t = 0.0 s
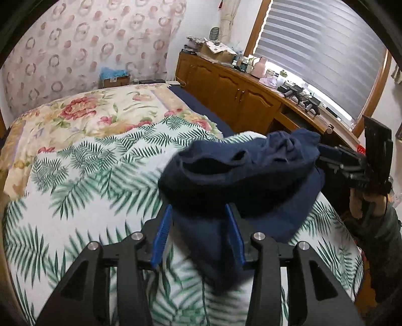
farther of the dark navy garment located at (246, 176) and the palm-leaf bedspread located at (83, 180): The palm-leaf bedspread
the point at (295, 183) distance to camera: 16.1 cm
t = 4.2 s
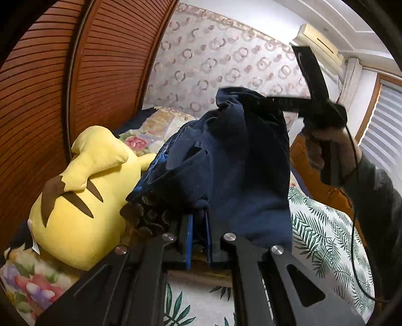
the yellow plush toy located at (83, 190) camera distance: 24.4 cm
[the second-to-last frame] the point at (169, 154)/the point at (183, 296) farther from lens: The point at (169, 154)
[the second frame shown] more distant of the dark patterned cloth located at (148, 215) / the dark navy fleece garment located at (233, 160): The dark navy fleece garment
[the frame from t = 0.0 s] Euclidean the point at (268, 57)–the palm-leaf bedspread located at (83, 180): 187.6 cm
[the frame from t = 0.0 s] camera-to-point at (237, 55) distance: 137.6 cm
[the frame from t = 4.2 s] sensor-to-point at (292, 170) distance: 127.8 cm
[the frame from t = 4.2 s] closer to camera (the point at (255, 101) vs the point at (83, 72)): The point at (255, 101)
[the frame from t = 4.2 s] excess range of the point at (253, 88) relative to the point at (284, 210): 156.8 cm
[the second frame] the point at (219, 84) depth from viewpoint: 173.3 cm
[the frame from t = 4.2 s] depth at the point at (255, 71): 158.9 cm
